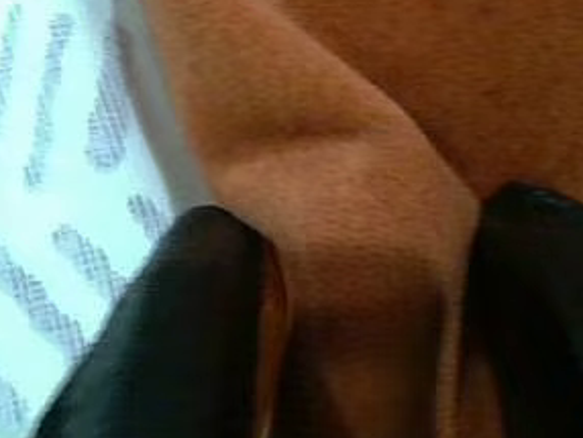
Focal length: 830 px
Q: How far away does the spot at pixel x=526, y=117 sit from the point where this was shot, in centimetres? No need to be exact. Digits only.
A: 9
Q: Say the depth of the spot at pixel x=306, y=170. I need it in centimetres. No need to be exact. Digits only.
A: 8
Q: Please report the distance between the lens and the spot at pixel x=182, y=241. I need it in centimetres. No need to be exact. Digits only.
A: 8
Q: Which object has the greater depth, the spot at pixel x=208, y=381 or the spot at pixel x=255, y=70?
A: spot at pixel x=255, y=70
